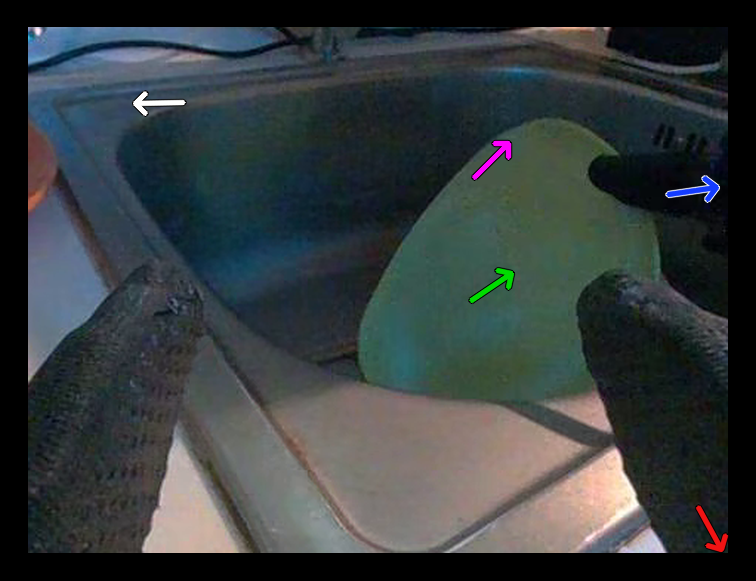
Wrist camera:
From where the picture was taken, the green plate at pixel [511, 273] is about 0.362m away.
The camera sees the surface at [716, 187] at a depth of 0.270m.
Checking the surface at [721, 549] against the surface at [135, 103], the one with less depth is the surface at [721, 549].
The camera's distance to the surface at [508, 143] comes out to 0.377m.
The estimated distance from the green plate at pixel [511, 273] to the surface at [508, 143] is 0.083m.
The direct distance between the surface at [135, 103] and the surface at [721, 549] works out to 0.411m.
